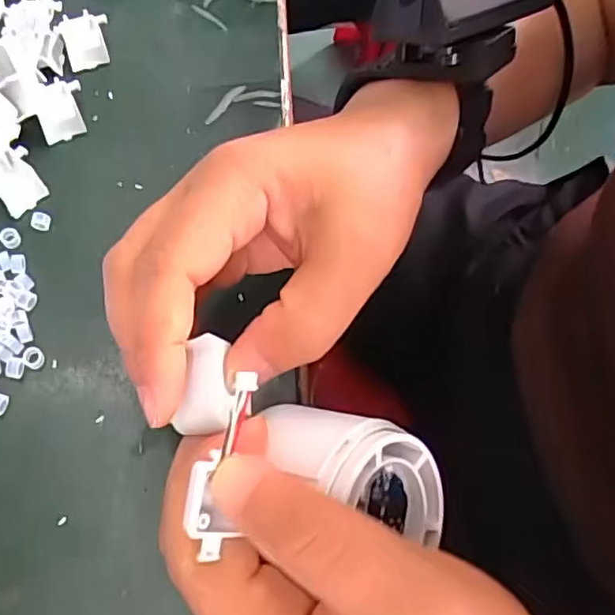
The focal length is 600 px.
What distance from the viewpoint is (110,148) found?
0.294 meters

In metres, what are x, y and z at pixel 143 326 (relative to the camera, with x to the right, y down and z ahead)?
(-0.049, 0.005, 0.173)

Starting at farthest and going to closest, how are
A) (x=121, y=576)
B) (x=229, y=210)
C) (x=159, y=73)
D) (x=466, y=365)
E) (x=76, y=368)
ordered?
(x=466, y=365), (x=159, y=73), (x=76, y=368), (x=121, y=576), (x=229, y=210)

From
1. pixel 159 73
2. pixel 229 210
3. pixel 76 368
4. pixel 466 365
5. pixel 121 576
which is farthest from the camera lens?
pixel 466 365

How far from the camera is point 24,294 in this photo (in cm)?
25.3

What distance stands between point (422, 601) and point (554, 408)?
0.244 metres

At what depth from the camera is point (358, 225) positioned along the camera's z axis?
0.629ft

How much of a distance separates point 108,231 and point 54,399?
0.084 m

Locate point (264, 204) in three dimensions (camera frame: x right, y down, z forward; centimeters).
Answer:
(-1.5, -3.3, 19.0)

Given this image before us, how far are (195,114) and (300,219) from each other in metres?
0.143

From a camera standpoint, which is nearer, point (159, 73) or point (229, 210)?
point (229, 210)

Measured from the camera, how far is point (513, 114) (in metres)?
0.330

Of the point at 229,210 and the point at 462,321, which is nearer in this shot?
the point at 229,210

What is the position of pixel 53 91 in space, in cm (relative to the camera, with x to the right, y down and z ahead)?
(-13.2, -11.2, 28.8)

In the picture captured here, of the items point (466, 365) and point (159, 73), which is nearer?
point (159, 73)

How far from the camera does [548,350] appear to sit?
1.225 ft

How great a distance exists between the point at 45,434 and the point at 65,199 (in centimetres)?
11.4

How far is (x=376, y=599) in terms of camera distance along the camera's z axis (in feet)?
0.491

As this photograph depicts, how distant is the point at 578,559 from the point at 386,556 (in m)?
0.230

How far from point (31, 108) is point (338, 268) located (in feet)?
0.633

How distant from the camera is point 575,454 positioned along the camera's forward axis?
363 millimetres

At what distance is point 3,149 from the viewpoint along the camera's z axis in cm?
27.1

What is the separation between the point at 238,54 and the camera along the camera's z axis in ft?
1.071
